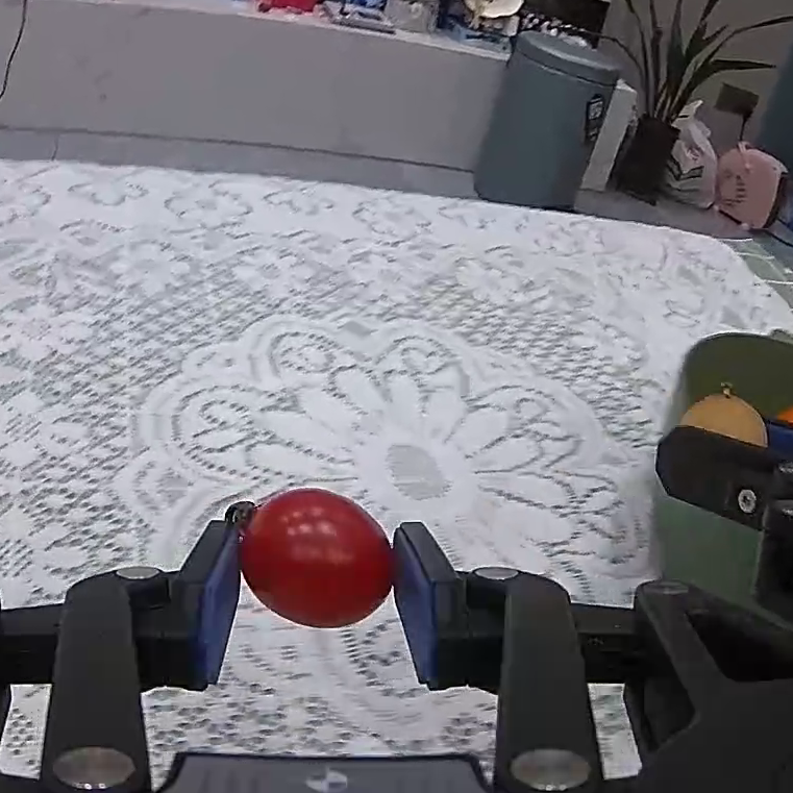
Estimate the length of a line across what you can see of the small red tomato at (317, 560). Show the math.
Physical span ≈ 2.7 cm
Endpoints: (317, 488), (317, 627)
Span in the image = 627 − 488 = 139 px
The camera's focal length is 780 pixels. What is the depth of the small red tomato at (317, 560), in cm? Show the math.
Distance from the camera = focal length × physical span / span in the image = 780 × 2.7 / 139 = 15.2 cm
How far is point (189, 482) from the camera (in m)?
0.323
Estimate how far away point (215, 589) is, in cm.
11.7
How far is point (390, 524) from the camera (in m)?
0.325
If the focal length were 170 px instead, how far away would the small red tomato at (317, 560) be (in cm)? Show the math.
Distance from the camera = focal length × physical span / span in the image = 170 × 2.7 / 139 = 3.3 cm
